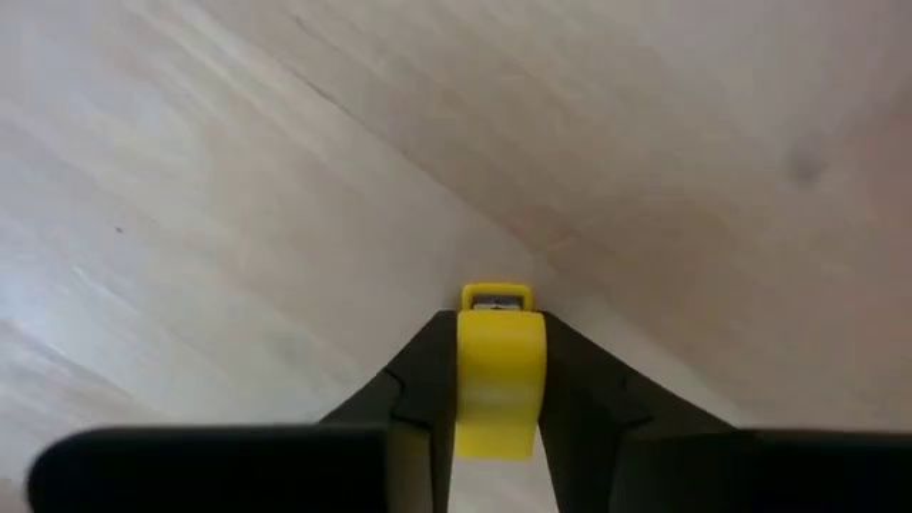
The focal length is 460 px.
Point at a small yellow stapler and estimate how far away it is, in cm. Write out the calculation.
Pixel: (498, 362)
Edges: (500, 458), (502, 282)
Apparent size = √((502 − 500)² + (458 − 282)²) = 176 px
Actual size ≈ 3.6 cm
Depth = focal length × actual size ÷ apparent size = 460 × 3.6 ÷ 176 = 9.4 cm
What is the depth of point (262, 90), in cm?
9.7
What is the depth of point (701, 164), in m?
0.097
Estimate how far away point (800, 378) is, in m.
0.110
